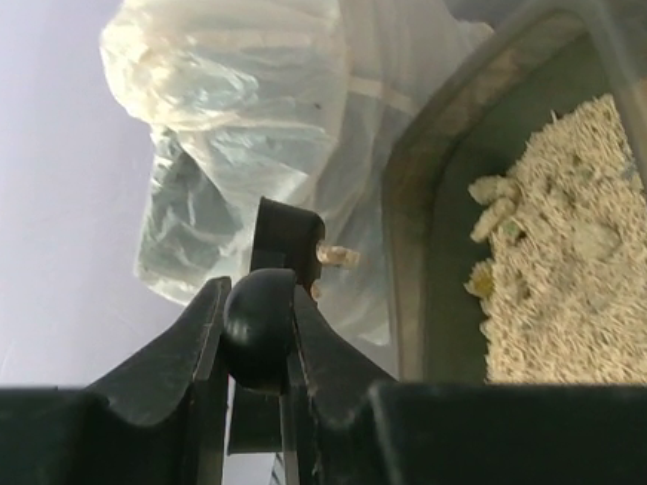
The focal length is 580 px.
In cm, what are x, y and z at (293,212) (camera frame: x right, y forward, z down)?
(-1.2, 22.5, -1.2)

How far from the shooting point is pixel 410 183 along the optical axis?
42.2cm

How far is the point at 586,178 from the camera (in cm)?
37.5

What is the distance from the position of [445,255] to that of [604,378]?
0.459ft

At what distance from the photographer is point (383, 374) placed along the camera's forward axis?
0.086 meters

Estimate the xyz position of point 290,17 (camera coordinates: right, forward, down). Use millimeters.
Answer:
(-19, 329, -129)

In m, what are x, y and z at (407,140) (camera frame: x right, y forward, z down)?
(0.055, 0.390, -0.068)

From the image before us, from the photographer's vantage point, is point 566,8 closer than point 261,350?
No

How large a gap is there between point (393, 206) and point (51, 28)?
2.211ft

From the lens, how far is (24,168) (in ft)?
2.666

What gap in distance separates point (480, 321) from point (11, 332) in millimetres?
688

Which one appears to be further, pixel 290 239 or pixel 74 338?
pixel 74 338

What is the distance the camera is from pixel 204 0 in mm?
324

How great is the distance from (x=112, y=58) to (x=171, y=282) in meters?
0.196

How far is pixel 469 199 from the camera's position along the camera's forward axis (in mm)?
443

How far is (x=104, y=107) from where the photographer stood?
0.846 metres

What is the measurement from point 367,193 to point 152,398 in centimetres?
35.8

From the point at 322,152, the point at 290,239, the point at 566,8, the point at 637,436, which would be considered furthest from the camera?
the point at 322,152

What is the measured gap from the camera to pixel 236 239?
40.8 cm

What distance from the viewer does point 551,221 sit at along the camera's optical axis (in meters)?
0.386

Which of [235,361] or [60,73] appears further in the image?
[60,73]

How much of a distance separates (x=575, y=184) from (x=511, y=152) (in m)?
0.057

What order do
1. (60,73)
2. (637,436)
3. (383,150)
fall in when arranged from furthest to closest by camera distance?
1. (60,73)
2. (383,150)
3. (637,436)
